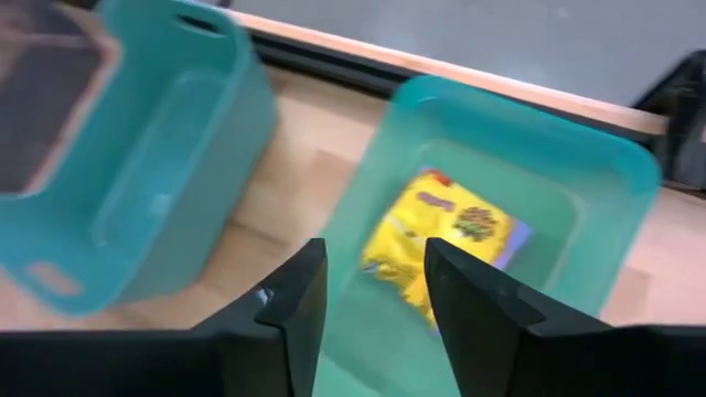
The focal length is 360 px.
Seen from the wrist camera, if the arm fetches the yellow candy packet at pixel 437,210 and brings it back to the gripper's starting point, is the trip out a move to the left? no
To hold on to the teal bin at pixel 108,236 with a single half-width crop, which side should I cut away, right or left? right
